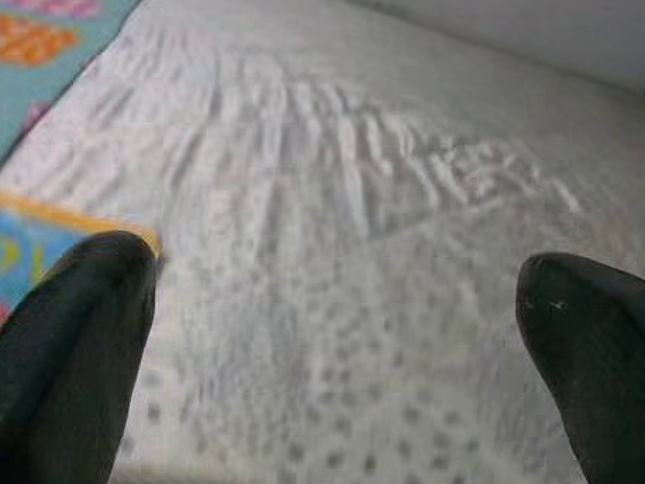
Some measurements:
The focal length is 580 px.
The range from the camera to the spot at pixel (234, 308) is 31 centimetres.
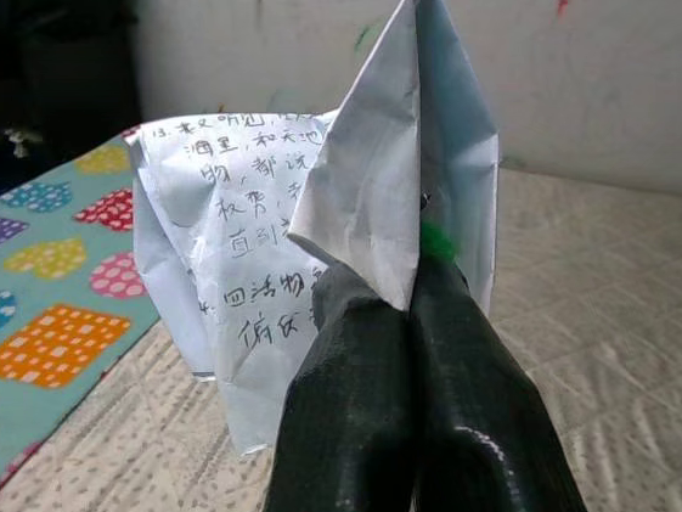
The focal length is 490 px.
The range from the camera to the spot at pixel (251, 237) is 11 centimetres.
